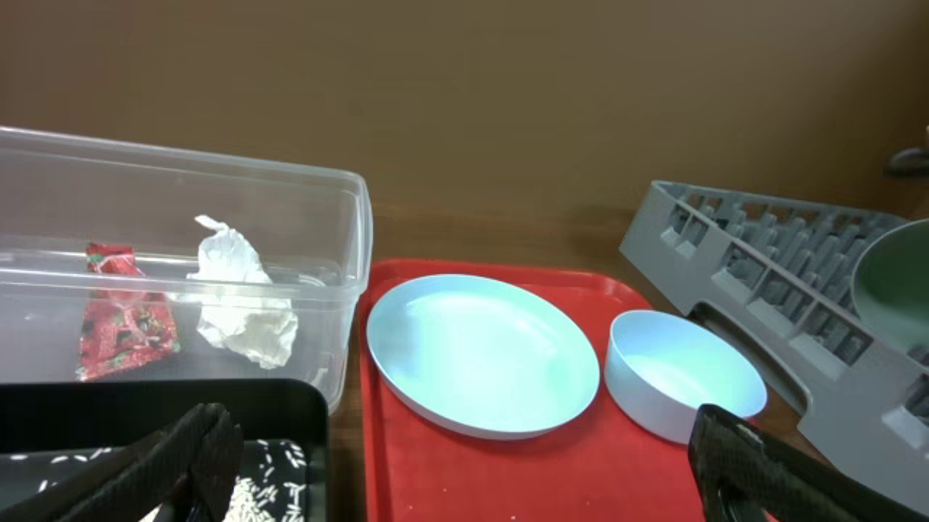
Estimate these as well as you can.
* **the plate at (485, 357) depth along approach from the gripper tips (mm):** 240
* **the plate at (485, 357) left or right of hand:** right
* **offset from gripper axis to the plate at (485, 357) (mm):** right 16, down 166
